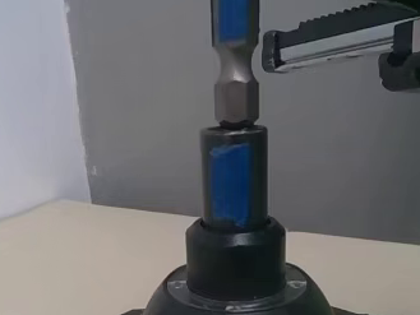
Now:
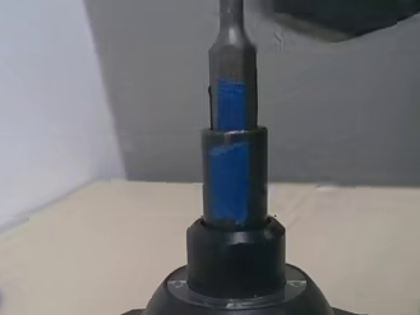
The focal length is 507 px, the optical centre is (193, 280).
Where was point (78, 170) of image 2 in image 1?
[44, 187]
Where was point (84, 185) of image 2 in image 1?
[49, 203]
